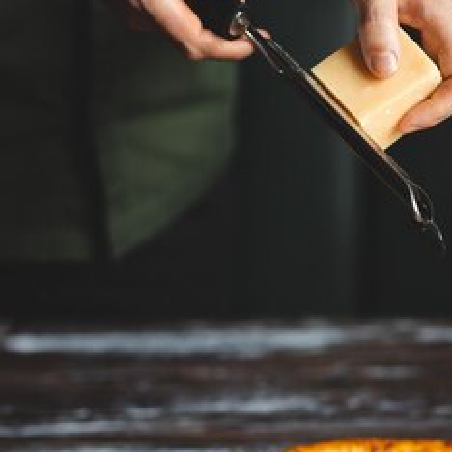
[request] Distance of the block of cheese from the lens? Roughly is fine.
[reply] The depth is 1.5 meters.
[request] Between the point at column 385, row 80 and the point at column 282, row 396, what's closest to the camera?
[reply] The closer one is the point at column 385, row 80.
[request] Need depth of the point at column 441, row 51 from the camera. Roughly is fine.
[reply] Looks like 1.6 meters.
[request] Is the point at column 84, row 443 less than 1 meter away from where the picture was taken? Return a boolean.
[reply] False
